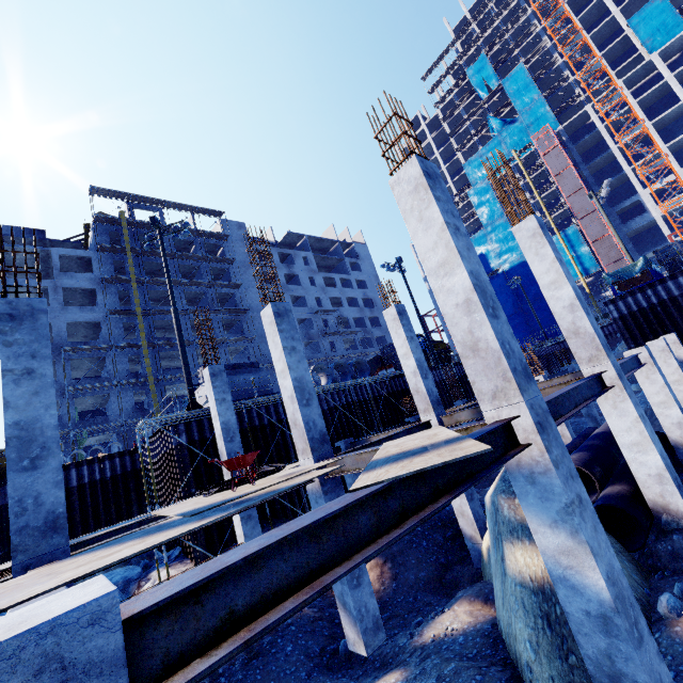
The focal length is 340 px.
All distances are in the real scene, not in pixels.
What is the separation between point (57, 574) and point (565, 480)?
18.3ft

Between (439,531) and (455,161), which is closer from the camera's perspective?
(439,531)

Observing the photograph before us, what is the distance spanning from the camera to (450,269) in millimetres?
5004

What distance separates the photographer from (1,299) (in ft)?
18.2

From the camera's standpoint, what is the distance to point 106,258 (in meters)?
39.3

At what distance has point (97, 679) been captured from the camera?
1.30m

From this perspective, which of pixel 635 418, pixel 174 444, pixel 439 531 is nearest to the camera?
pixel 635 418

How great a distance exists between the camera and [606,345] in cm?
805

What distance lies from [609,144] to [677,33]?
47.0 ft

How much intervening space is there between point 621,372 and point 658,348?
31.4 ft

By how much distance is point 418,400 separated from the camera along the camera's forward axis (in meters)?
11.6

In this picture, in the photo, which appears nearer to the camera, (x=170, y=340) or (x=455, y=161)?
(x=170, y=340)

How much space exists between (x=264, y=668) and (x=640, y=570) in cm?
843

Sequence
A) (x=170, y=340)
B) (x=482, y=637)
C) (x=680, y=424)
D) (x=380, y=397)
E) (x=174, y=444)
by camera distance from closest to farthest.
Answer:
(x=482, y=637)
(x=680, y=424)
(x=174, y=444)
(x=380, y=397)
(x=170, y=340)

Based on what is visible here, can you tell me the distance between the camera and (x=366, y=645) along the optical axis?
6.97m

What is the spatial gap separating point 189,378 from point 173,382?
24.6 metres

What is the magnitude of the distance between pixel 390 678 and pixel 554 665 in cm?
329

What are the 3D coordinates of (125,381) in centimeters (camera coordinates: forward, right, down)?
(3416, -2161, 400)

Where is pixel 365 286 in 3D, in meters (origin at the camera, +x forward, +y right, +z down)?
(68.25, 4.80, -10.98)

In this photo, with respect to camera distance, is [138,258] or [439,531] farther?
[138,258]

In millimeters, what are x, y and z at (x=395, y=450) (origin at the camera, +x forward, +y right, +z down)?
(4672, 737, 1496)

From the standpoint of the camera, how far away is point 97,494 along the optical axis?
18.8 metres

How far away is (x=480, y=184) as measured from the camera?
62500 millimetres
